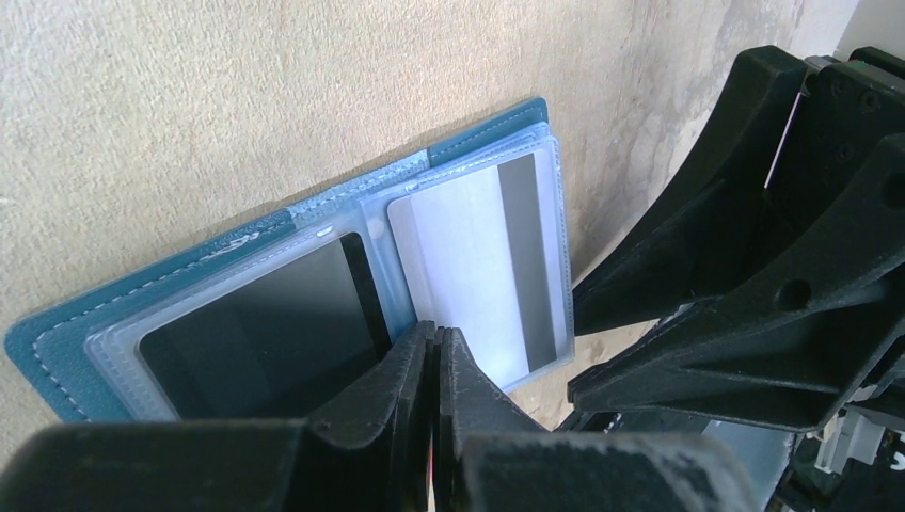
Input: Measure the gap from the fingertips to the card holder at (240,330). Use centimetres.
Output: The card holder is 5.9 cm away.
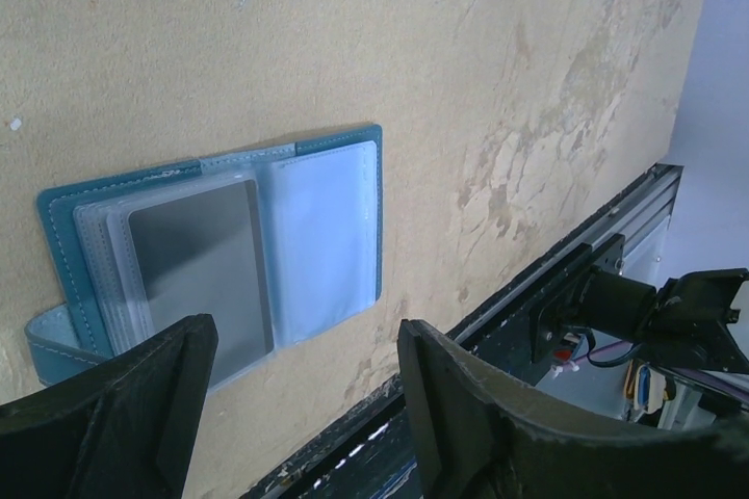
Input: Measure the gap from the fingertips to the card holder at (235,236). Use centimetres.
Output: The card holder at (235,236) is 5.4 cm away.
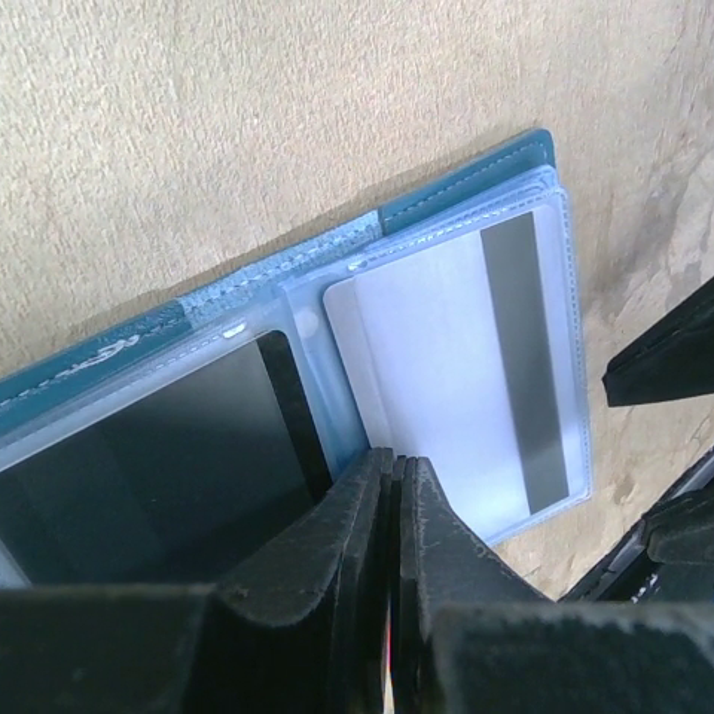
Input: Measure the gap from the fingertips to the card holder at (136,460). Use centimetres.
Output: The card holder is 5.7 cm away.
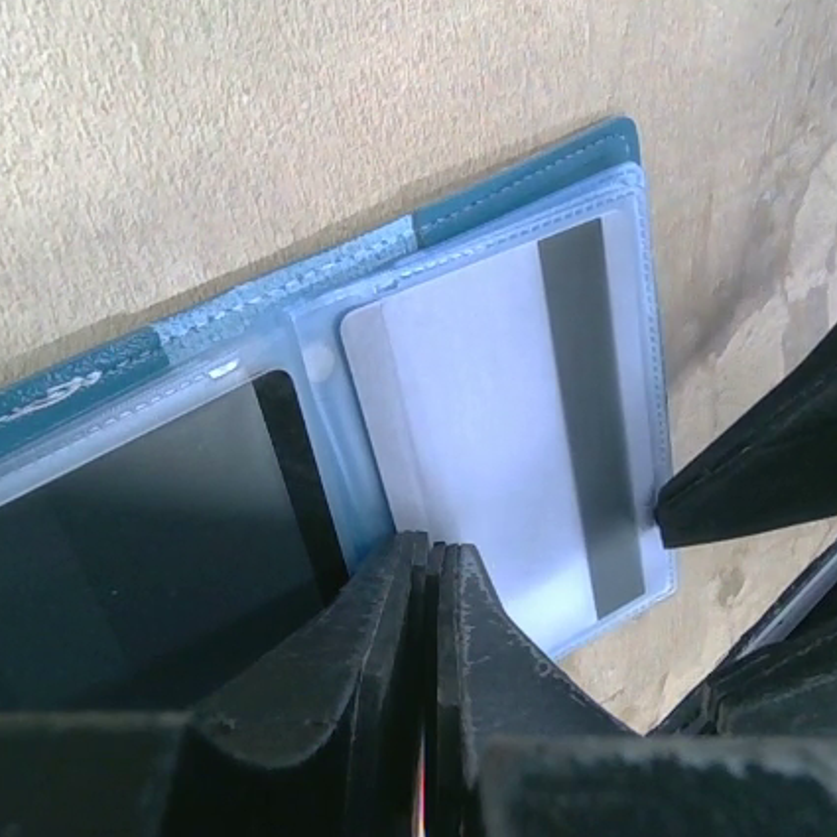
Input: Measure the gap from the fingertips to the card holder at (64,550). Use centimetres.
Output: The card holder is 6.0 cm away.
